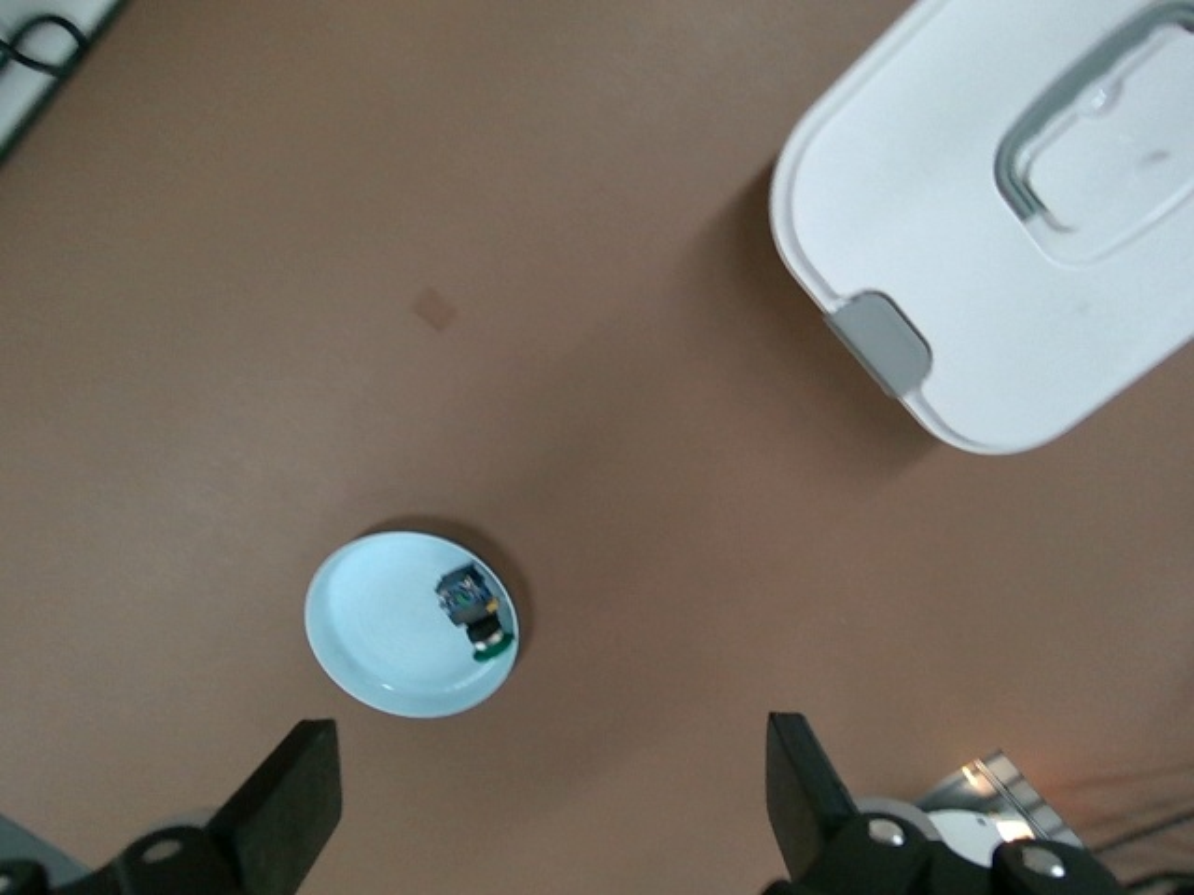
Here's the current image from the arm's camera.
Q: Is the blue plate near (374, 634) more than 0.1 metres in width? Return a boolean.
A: True
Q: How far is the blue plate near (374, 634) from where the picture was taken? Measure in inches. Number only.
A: 25
